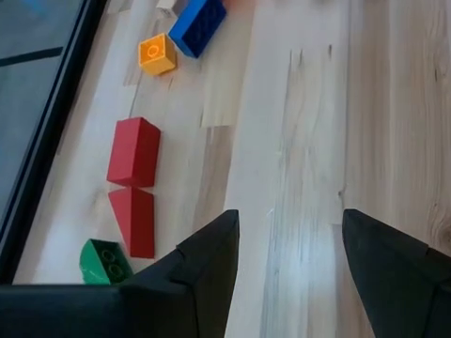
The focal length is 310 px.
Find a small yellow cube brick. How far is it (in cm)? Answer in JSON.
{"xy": [156, 48], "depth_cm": 32.1}
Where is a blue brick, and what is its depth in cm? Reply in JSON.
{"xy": [194, 24], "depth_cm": 30.4}
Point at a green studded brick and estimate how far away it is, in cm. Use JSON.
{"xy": [105, 268], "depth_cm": 24.8}
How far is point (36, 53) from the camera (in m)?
2.129
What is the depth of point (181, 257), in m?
0.069
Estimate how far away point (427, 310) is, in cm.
6.0
